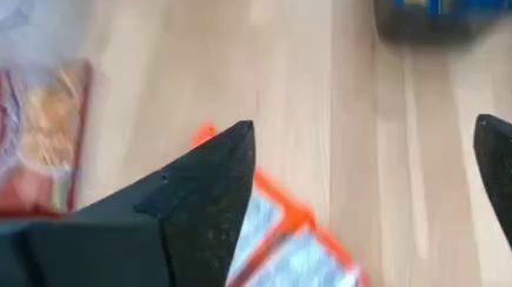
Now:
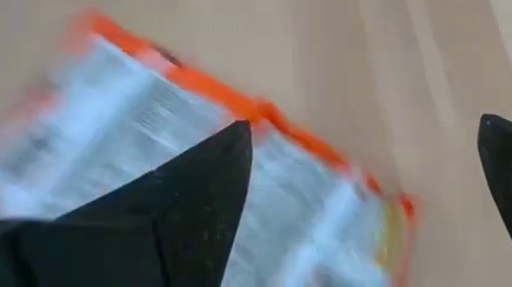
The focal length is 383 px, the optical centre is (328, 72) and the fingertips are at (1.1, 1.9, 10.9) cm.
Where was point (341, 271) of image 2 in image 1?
out of view
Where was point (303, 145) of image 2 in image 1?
[326, 244]
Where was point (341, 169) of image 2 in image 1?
[347, 269]
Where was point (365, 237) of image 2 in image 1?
out of view
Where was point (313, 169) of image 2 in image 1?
[331, 265]
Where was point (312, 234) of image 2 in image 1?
out of view
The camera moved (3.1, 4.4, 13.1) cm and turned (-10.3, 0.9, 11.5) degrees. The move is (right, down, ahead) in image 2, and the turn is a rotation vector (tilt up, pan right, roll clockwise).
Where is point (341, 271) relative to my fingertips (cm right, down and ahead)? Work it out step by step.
Same point in image 1: out of view, so can't triangulate
Depth ~ 17.2 cm
Right of the camera = (x - centre x) * depth / focal length = (341 - 328) * 17.2 / 383 = 0.6 cm
Down from the camera = (y - centre y) * depth / focal length = (271 - 72) * 17.2 / 383 = 8.9 cm
Offset = (right, down, depth) - fingertips = (0.6, 8.9, 17.2) - (1.1, 1.9, 10.9) = (-0.5, 7.0, 6.3) cm
Would closing now pinch that exact spot? no
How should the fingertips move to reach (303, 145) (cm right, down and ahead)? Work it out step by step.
Same point in image 1: (326, 244)
Lens distortion: small
With the camera's turn undone = (326, 244) rotated by (10.3, -0.9, -11.5) degrees = (346, 165)
Disparity in x = 346 - 303 = 43 px
Pixels from centre = 346 - 328 = 18 px
Depth = (focal length * move right - pixels from centre * move ahead) / disparity = (383 * 3.1 - 18 * 13.1) / 43 = (1187.3 - 235.8) / 43 = 951.5 / 43 = 22.1 cm
Right of the camera = (x - centre x) * depth / focal length = (303 - 328) * 22.1 / 383 = -1.4 cm
Down from the camera = (y - centre y) * depth / focal length = (145 - 72) * 22.1 / 383 = 4.2 cm
Offset = (right, down, depth) - fingertips = (-1.4, 4.2, 22.1) - (1.1, 1.9, 10.9) = (-2.5, 2.3, 11.2) cm
Would closing now pinch that exact spot? no
